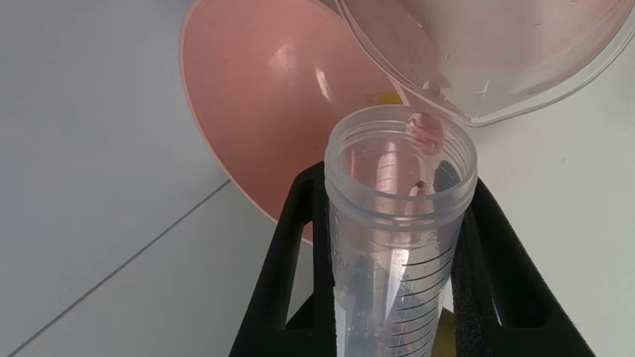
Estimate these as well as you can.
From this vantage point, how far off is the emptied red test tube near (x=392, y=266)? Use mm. 106 millimetres
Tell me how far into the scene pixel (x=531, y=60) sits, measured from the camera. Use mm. 220 millimetres
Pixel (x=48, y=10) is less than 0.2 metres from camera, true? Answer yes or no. No
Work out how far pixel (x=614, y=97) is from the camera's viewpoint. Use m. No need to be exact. 0.21 metres
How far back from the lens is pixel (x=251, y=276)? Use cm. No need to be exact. 60 centimetres
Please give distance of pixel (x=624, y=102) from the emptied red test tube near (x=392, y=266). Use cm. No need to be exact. 16 centimetres
